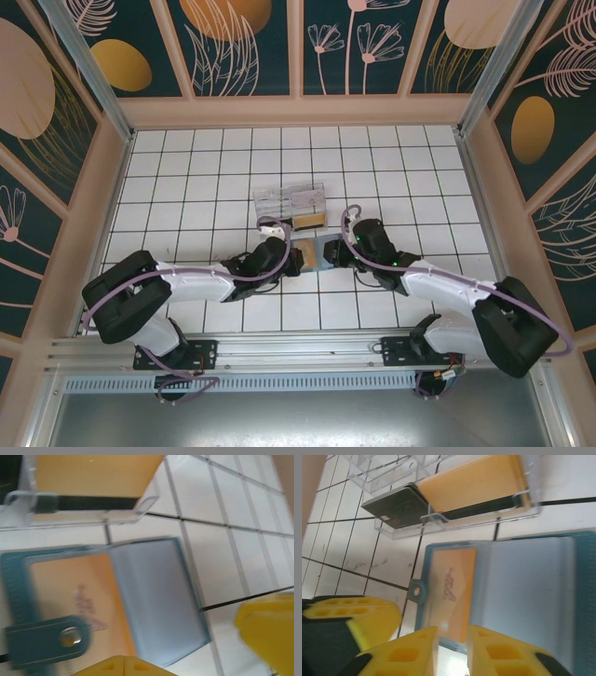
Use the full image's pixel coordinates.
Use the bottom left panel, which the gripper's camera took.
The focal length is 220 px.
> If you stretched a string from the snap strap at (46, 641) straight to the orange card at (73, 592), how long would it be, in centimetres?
The real-world distance between the snap strap at (46, 641) and the orange card at (73, 592) is approximately 3.9 centimetres.
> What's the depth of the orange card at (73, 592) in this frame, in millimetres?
Measured from the camera, the orange card at (73, 592) is 135 millimetres away.
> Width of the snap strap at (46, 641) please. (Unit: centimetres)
The true width of the snap strap at (46, 641) is 2.0 centimetres.
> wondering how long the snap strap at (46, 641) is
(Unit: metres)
Taking its longest dimension, the snap strap at (46, 641) measures about 0.041 metres.
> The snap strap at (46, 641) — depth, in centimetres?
The camera sees the snap strap at (46, 641) at a depth of 10.4 centimetres.
